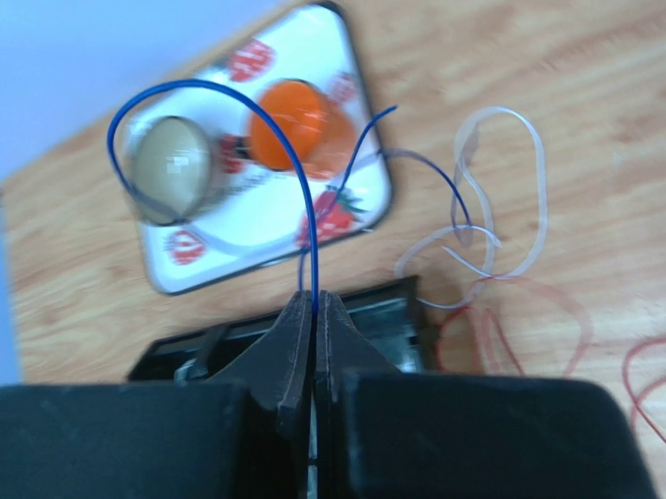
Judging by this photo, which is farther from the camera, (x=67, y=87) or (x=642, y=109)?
(x=67, y=87)

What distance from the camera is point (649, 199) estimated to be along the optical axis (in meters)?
0.367

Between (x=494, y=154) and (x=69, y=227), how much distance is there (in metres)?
0.640

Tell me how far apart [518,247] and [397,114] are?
177 mm

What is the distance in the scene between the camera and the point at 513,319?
409 millimetres

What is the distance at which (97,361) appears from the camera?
66.1 cm

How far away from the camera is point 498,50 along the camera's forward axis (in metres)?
0.419

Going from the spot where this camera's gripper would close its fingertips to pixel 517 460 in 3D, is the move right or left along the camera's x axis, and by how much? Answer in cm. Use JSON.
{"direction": "right", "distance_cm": 2.0}

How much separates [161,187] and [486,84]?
37.5 centimetres

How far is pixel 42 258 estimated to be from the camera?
28.69 inches

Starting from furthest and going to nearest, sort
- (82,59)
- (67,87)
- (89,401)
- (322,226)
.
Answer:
(67,87) → (82,59) → (322,226) → (89,401)

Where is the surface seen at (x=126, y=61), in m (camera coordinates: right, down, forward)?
(-0.265, -0.241, 0.557)

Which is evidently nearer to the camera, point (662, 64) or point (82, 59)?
point (662, 64)

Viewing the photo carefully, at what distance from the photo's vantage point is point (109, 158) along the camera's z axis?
0.657 metres

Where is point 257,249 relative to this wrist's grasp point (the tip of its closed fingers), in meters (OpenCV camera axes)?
(-0.083, -0.017, 0.381)

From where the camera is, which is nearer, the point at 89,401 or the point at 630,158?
the point at 89,401

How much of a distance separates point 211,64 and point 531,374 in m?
0.511

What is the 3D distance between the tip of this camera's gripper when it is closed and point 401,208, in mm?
322

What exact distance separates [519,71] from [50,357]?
78.2cm

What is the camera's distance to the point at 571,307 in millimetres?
390

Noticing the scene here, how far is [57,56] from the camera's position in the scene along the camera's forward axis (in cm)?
51.7

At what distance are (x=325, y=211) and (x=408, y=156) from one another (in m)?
0.106

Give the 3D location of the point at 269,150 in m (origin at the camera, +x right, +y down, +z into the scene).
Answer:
(-0.062, -0.096, 0.430)

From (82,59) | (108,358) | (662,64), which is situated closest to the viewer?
(662,64)

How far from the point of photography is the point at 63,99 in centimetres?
60.3

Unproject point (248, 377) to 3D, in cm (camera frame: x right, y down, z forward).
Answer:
(-1.5, 2.2, 7.6)

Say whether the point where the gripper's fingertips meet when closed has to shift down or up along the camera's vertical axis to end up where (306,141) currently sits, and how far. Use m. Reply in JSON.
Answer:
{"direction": "up", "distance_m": 0.118}
